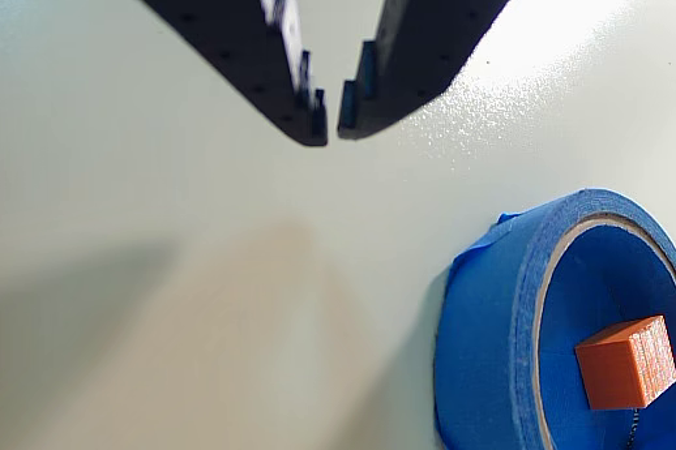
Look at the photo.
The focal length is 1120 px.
What's the block at (627, 363)'s width?

Approximately 1.5 centimetres.

How far off is the bin at (490, 343) from the block at (627, 363)?

Approximately 3.0 centimetres.

